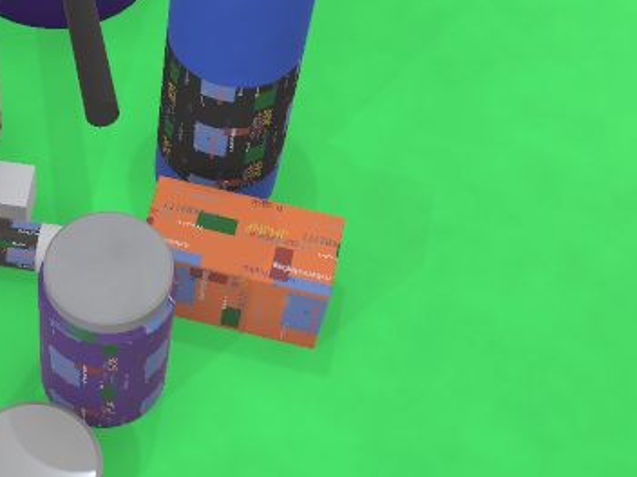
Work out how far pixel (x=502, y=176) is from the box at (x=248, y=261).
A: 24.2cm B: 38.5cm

A: 24.2cm

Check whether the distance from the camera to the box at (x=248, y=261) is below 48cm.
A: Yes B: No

B: No

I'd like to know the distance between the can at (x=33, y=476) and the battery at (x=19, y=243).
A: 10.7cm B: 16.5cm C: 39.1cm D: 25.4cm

B: 16.5cm

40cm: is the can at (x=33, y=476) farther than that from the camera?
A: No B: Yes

B: Yes

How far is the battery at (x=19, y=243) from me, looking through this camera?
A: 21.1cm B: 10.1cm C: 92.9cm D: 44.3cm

C: 92.9cm

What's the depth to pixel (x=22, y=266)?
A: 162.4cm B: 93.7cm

B: 93.7cm

